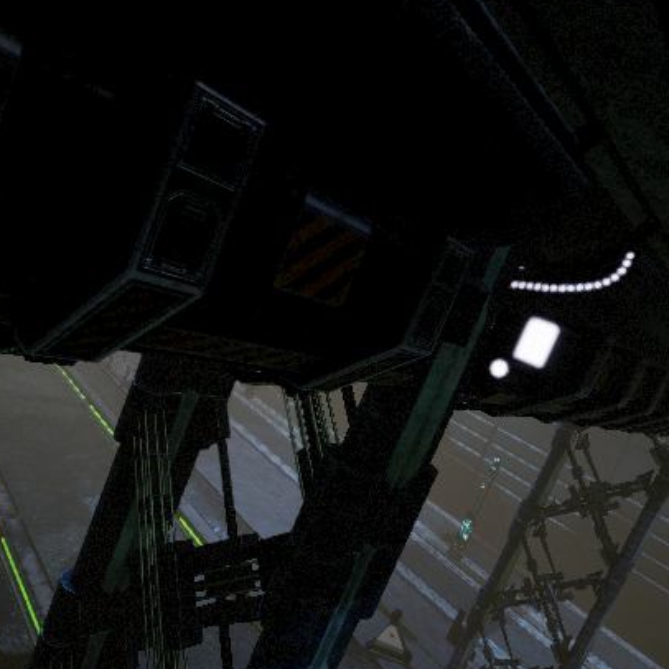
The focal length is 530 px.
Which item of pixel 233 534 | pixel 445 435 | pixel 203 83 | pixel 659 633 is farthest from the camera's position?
pixel 445 435

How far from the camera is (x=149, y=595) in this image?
15.8ft

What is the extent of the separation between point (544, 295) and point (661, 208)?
0.96 metres

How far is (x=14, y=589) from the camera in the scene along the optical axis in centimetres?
1454

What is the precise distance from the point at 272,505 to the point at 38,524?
959 centimetres

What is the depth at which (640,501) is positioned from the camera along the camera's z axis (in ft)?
86.2

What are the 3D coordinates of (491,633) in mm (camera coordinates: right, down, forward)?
(6028, 11612, 21308)

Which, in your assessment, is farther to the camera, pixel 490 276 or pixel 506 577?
pixel 506 577

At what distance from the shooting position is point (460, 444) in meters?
31.9

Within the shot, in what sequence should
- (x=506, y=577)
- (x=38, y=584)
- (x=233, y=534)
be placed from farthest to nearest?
(x=506, y=577), (x=38, y=584), (x=233, y=534)

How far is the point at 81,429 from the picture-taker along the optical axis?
2522 centimetres

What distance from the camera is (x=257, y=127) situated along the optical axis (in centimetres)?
144

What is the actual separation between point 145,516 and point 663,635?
28.2 m

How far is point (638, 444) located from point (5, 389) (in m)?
31.2

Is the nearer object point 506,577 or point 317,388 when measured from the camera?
point 317,388

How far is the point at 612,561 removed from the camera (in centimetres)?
1448

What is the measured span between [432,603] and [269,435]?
13719 millimetres

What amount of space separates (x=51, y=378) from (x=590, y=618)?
1096 inches

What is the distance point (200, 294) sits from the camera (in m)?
1.52

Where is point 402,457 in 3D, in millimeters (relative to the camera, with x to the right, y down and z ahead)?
(464, 855, 3760)

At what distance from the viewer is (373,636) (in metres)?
17.3

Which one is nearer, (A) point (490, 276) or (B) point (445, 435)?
(A) point (490, 276)

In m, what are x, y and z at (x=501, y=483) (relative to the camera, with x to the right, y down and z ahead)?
(9.08, 8.17, 29.98)
